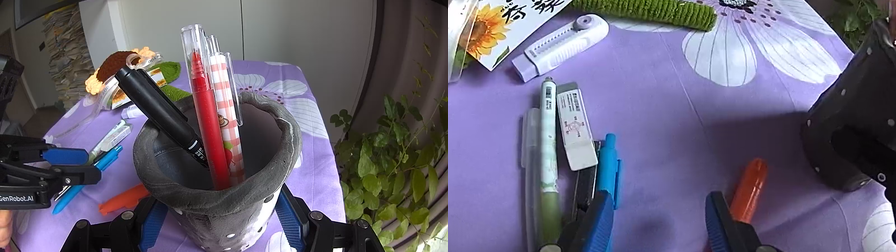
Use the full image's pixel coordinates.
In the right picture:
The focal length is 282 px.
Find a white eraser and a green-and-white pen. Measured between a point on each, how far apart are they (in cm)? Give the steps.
White eraser: at (576, 126), depth ≈ 15.2 cm
Green-and-white pen: at (548, 149), depth ≈ 14.5 cm
Offset in the image plane ≈ 1.9 cm
Depth offset = 15.2 - 14.5 = 0.7 cm
Distance = √(offset in the image plane² + depth offset²) = √(1.9² + 0.7²) = 2.0 cm
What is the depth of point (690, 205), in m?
0.151
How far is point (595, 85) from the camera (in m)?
0.188
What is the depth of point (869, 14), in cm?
36.4
